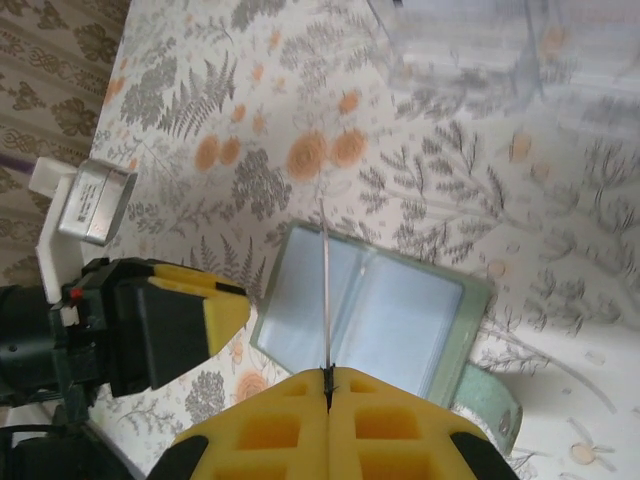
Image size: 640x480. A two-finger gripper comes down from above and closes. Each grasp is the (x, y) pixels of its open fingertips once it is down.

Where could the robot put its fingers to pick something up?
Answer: [[307, 277], [353, 278]]

